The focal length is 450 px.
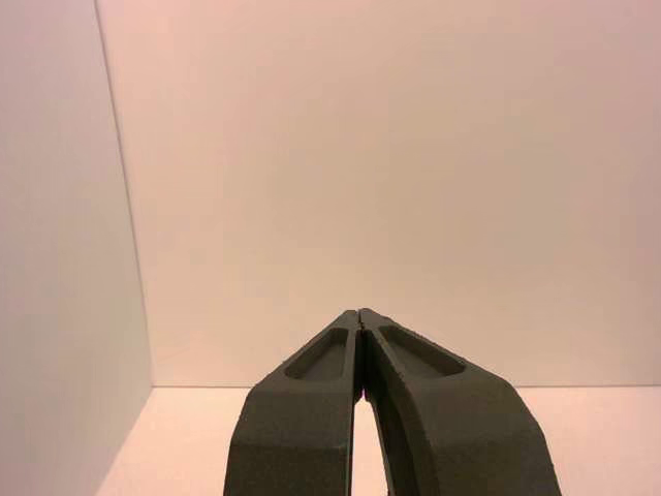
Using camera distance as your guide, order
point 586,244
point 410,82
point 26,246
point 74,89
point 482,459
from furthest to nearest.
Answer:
point 586,244, point 410,82, point 74,89, point 26,246, point 482,459

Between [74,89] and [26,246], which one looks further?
[74,89]

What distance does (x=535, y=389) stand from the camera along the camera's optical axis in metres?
0.712

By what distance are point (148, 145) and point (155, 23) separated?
14.8 cm

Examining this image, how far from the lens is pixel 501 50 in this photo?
1.790 feet

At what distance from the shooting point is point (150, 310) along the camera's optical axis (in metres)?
0.665

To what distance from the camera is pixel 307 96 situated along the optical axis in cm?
56.4

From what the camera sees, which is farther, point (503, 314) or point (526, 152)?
point (503, 314)

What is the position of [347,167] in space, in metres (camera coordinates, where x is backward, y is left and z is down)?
(-0.591, -0.022, -0.106)

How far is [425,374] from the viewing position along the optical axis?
0.294 feet

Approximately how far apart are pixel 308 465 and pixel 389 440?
0.044m

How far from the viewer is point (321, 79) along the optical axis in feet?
1.828

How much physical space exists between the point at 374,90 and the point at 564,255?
13.96 inches

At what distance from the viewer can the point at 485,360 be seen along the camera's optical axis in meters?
0.692

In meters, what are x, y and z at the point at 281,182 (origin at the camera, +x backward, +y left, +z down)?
(-0.599, 0.065, -0.088)

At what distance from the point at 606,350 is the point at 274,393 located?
29.91 inches

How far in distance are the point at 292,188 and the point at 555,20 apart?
380mm

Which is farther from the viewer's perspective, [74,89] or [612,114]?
[612,114]

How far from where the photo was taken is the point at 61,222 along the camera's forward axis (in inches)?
18.66

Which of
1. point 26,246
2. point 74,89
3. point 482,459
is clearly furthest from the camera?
point 74,89

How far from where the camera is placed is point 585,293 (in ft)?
2.146

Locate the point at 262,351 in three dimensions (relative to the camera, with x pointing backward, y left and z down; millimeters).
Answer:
(-685, 104, 159)

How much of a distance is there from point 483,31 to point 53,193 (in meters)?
0.520
